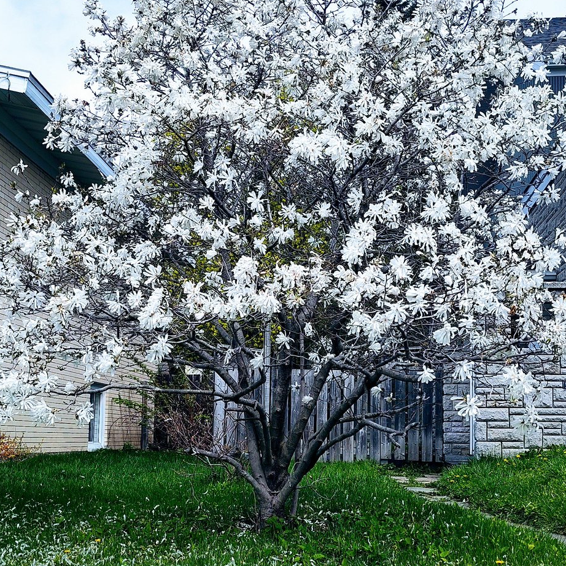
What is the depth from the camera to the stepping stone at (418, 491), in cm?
821.1
